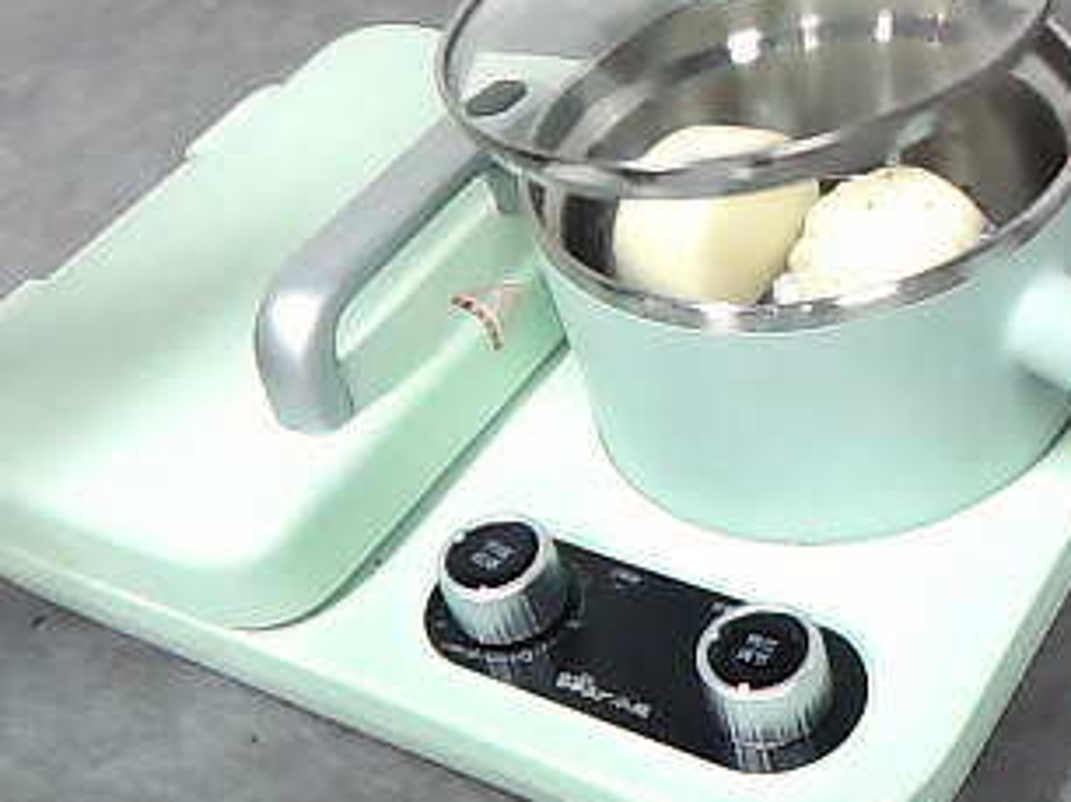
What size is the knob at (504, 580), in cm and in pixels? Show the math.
Actual size ≈ 3.4 cm
Edges: (445, 604), (562, 557)
Size in pixels = √((562 − 445)² + (604 − 557)²) = 126 px
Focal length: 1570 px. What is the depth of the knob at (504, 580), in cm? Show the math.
Distance = focal length × actual size ÷ size in pixels = 1570 × 3.4 ÷ 126 = 42.4 cm
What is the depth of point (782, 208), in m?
0.442
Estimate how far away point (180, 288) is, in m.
0.506
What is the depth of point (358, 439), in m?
0.453
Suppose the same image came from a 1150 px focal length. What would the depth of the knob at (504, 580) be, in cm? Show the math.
Distance = focal length × actual size ÷ size in pixels = 1150 × 3.4 ÷ 126 = 31.0 cm
